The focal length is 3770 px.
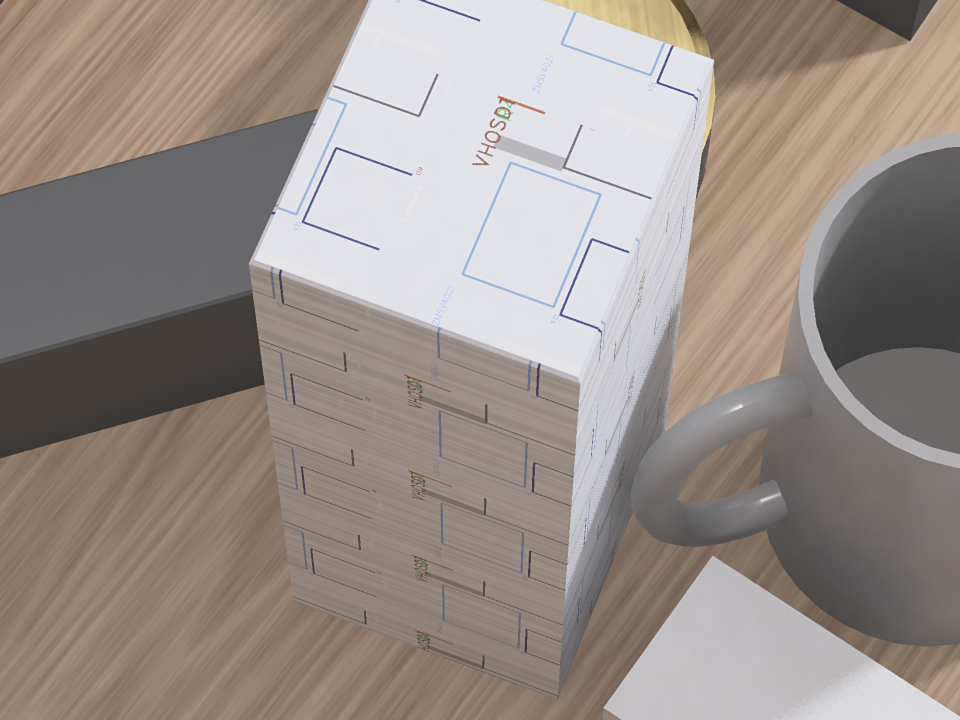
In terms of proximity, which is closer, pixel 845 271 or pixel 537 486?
pixel 537 486

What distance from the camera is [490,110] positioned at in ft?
2.311

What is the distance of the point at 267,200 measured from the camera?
84.9cm

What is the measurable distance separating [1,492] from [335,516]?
112 millimetres

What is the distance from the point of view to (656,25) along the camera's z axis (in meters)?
0.889

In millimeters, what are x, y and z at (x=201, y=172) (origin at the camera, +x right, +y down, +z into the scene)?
(-63, -42, 852)

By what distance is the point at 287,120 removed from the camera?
2.811 ft

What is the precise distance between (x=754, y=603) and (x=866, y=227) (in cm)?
8.5

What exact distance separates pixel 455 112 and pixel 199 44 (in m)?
0.233

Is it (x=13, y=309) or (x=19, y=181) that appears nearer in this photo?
(x=13, y=309)

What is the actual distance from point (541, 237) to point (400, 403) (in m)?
0.053

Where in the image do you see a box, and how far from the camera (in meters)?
(477, 321), 0.688 meters

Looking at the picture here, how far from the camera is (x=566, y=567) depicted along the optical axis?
77.7 cm

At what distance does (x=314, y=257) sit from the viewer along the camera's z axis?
693 mm

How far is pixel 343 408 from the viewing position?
0.743 meters

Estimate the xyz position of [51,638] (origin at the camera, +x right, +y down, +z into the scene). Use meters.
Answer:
(-0.098, 0.064, 0.867)

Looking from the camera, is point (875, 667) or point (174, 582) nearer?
point (875, 667)

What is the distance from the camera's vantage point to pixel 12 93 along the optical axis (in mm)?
921
